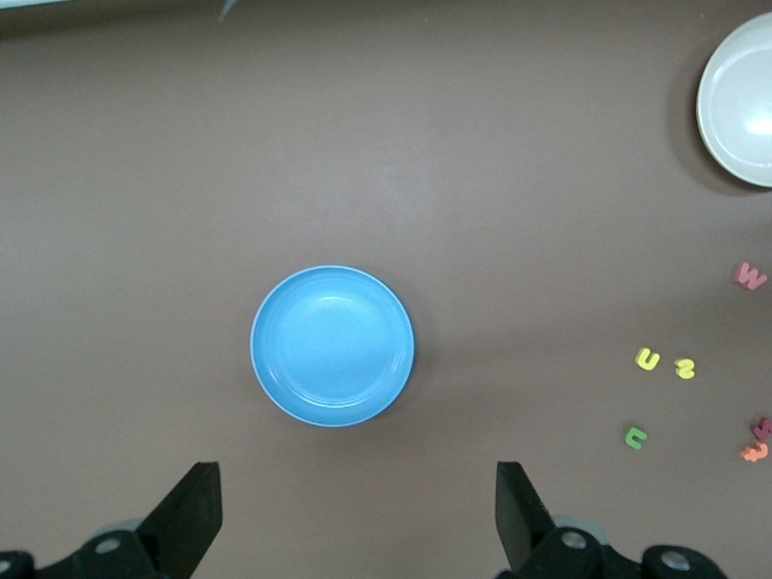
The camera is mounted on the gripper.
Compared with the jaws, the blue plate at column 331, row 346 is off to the left.
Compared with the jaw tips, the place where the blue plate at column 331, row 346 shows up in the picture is higher.
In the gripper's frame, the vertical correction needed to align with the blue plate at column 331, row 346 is 39 millimetres down.
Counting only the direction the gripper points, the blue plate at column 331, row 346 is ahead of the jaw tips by 417 millimetres.
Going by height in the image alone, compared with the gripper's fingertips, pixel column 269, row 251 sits higher.
